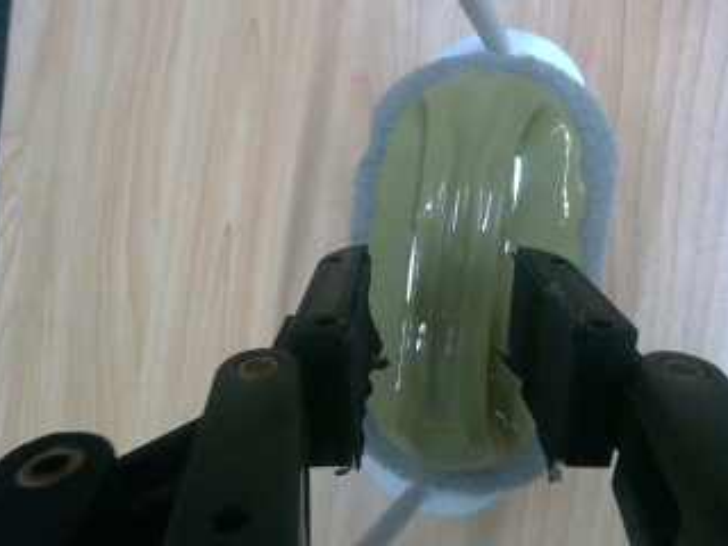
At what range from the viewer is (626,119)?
16.3cm

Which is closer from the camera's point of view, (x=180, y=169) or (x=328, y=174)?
(x=328, y=174)

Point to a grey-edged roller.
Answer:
[481, 260]

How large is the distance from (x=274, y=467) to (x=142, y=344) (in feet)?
0.783

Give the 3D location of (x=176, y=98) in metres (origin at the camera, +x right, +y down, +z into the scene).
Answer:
(-0.094, -0.088, 0.254)

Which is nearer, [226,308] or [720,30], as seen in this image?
[720,30]

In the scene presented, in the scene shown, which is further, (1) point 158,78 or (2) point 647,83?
(1) point 158,78

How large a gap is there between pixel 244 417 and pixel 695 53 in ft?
0.585

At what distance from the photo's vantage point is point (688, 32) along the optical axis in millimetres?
155

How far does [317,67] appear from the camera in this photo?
0.715ft

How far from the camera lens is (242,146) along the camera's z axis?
23.6cm

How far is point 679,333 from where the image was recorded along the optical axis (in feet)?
0.518

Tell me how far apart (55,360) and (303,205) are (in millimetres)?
189

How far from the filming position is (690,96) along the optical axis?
0.508ft

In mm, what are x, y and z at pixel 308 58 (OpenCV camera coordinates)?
(-25, -96, 220)

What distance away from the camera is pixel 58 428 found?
0.974 feet

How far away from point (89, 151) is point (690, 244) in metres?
0.295

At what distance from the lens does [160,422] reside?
0.861ft
